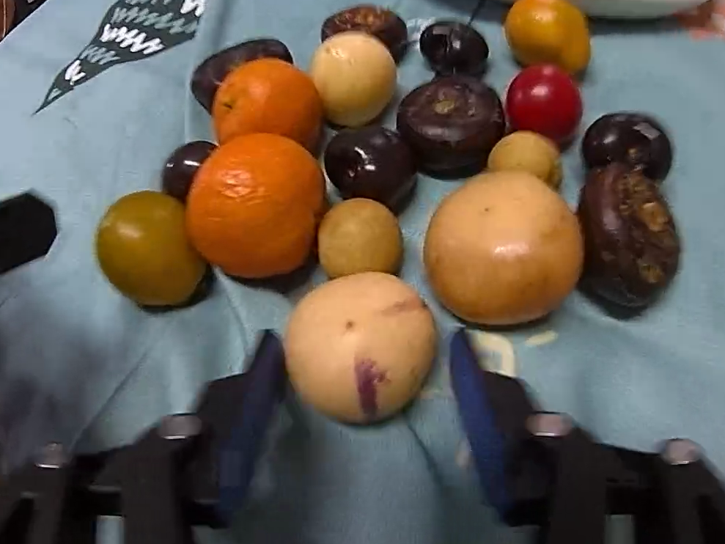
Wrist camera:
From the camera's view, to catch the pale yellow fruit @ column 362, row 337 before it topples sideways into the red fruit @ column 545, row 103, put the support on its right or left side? right
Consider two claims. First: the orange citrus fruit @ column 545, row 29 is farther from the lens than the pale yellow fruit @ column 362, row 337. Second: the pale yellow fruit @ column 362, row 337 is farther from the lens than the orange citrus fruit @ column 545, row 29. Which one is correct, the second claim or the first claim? the first claim
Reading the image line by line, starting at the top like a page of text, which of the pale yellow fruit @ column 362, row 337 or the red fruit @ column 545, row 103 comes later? the pale yellow fruit
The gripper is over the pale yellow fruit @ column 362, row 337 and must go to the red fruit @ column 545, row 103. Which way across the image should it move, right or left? right
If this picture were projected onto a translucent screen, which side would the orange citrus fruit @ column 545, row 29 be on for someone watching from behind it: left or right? left
